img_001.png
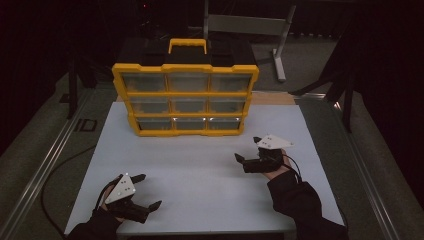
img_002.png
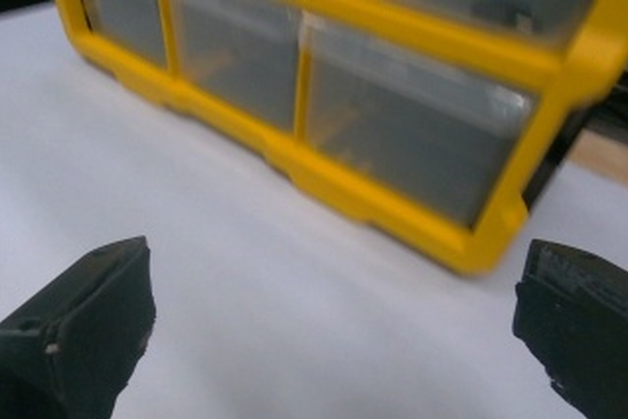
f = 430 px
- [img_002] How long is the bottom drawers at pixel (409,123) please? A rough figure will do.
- Around 109 mm.
